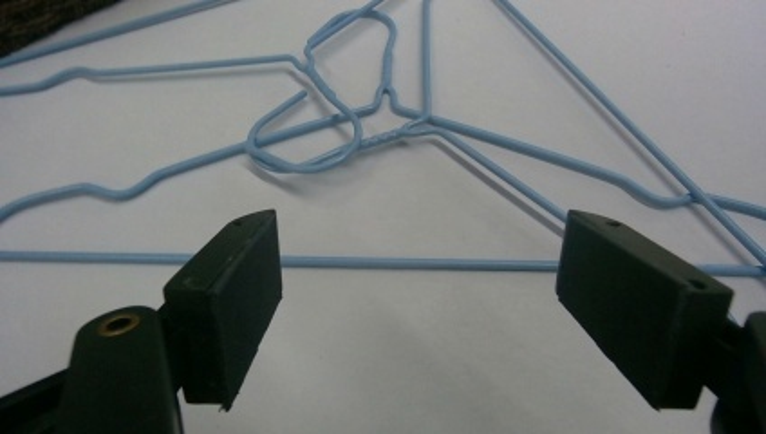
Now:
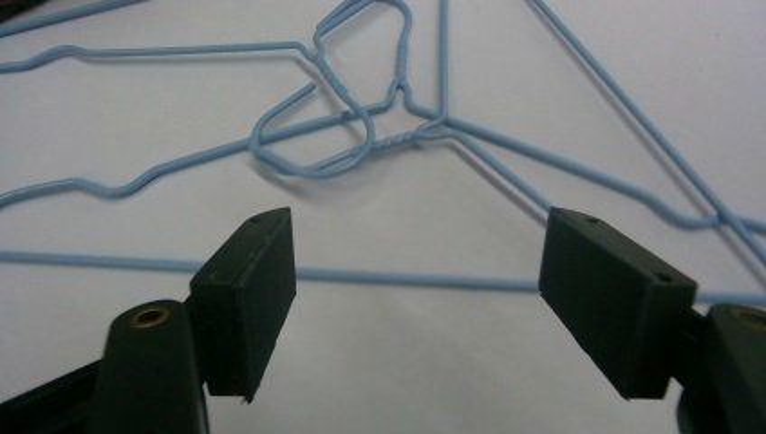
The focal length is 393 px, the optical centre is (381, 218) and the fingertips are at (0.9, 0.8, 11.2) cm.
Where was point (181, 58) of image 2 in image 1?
[182, 74]
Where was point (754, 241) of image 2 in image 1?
[726, 217]
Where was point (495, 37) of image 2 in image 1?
[474, 44]
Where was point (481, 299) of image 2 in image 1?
[468, 279]
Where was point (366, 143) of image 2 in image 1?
[354, 140]
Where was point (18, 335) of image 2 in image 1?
[26, 327]
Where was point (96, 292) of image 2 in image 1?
[98, 285]
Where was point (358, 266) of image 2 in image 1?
[348, 253]
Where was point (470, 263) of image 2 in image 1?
[456, 246]
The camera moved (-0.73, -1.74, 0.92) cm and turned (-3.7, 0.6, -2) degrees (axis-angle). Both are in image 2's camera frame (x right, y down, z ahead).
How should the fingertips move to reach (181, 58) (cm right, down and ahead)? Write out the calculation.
In image 1: (182, 74)
Lens distortion: small
With the camera's turn undone = (182, 74) rotated by (3.7, -0.6, 2) degrees = (177, 36)
Shift in y = 36 - 58 = -22 px
Pixels from centre = 36 - 218 = -182 px
Depth = (focal length * move down - pixels from centre * move ahead) / shift = (393 * (-1.74) - (-182) * 0.92) / (-22) = (-683.82 - (-167.44)) / (-22) = -516.38 / (-22) = 23.5 cm
Right of the camera = (x - centre x) * depth / focal length = (181 - 381) * 23.5 / 393 = -12.0 cm
Down from the camera = (y - centre y) * depth / focal length = (58 - 218) * 23.5 / 393 = -9.6 cm
From the fingertips = (right, down, depth) - fingertips = (-12.0, -9.6, 23.5) - (0.9, 0.8, 11.2) = (-12.9, -10.4, 12.3) cm
Between the fingers? no
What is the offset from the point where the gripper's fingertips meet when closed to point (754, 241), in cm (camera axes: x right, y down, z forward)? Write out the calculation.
In image 1: (726, 217)
Lens distortion: small
With the camera's turn undone = (726, 217) rotated by (3.7, -0.6, 2) degrees = (719, 204)
Shift in y = 204 - 241 = -37 px
Pixels from centre = 204 - 218 = -14 px
Depth = (focal length * move down - pixels from centre * move ahead) / shift = (393 * (-1.74) - (-14) * 0.92) / (-37) = (-683.82 - (-12.88)) / (-37) = -670.94 / (-37) = 18.1 cm
Right of the camera = (x - centre x) * depth / focal length = (754 - 381) * 18.1 / 393 = 17.2 cm
Down from the camera = (y - centre y) * depth / focal length = (241 - 218) * 18.1 / 393 = 1.1 cm
From the fingertips = (right, down, depth) - fingertips = (17.2, 1.1, 18.1) - (0.9, 0.8, 11.2) = (16.3, 0.3, 6.9) cm
Between the fingers? no
